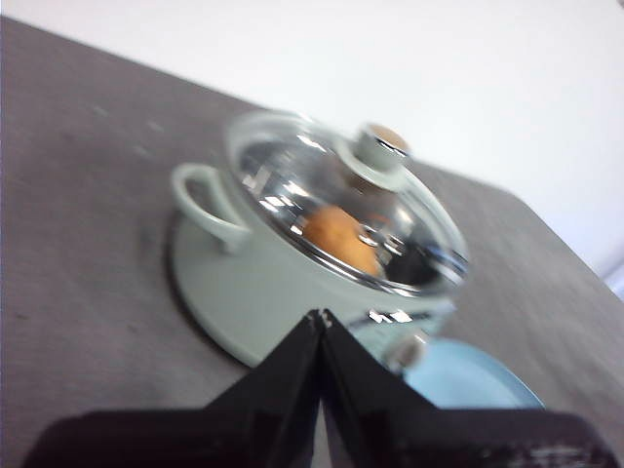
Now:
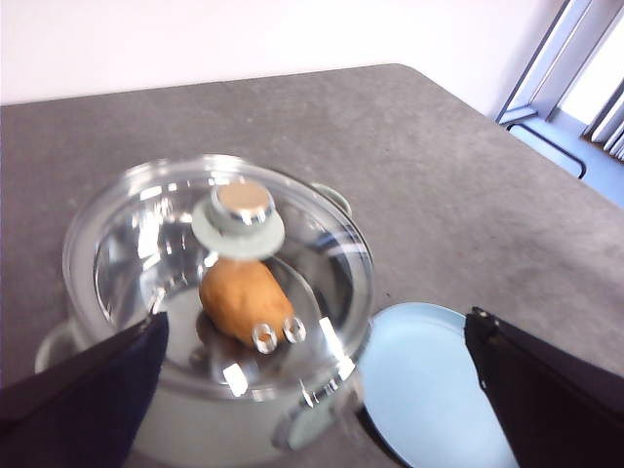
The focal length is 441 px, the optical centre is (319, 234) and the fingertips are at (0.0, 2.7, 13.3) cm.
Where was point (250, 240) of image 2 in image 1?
[377, 172]
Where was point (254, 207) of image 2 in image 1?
[393, 144]
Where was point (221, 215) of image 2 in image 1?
[369, 138]
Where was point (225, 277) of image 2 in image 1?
[330, 216]
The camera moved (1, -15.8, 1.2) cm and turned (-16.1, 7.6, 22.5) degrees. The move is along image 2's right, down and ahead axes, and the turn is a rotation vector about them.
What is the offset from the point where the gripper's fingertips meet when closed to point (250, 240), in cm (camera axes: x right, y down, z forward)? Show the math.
In image 1: (377, 172)
Lens distortion: small
With the camera's turn undone = (377, 172) rotated by (16.1, -7.6, -22.5) degrees = (266, 33)
Parallax in y = 33 - 240 = -207 px
Pixels from centre = 33 - 234 = -201 px
Depth = (focal length × move down - pixels from centre × move ahead) / parallax = (441 × (-15.8) - (-201) × 1.2) / (-207) = (-6967.8 - (-241.2)) / (-207) = -6726.6 / (-207) = 32.5 cm
Right of the camera = (x - centre x) × depth / focal length = (250 - 319) × 32.5 / 441 = -5.1 cm
Down from the camera = (y - centre y) × depth / focal length = (240 - 234) × 32.5 / 441 = 0.4 cm
Offset = (right, down, depth) - fingertips = (-5.1, 0.4, 32.5) - (0.0, 2.7, 13.3) = (-5.1, -2.3, 19.2) cm
Is that point where the fingertips would close? no
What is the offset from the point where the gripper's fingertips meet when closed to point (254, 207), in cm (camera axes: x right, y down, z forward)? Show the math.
In image 1: (393, 144)
Lens distortion: small
With the camera's turn undone = (393, 144) rotated by (16.1, -7.6, -22.5) degrees = (270, -5)
Parallax in y = -5 - 207 = -212 px
Pixels from centre = -5 - 234 = -239 px
Depth = (focal length × move down - pixels from centre × move ahead) / parallax = (441 × (-15.8) - (-239) × 1.2) / (-212) = (-6967.8 - (-286.8)) / (-212) = -6681 / (-212) = 31.5 cm
Right of the camera = (x - centre x) × depth / focal length = (254 - 319) × 31.5 / 441 = -4.6 cm
Down from the camera = (y - centre y) × depth / focal length = (207 - 234) × 31.5 / 441 = -1.9 cm
Offset = (right, down, depth) - fingertips = (-4.6, -1.9, 31.5) - (0.0, 2.7, 13.3) = (-4.6, -4.6, 18.2) cm
Is that point where the fingertips would close? no
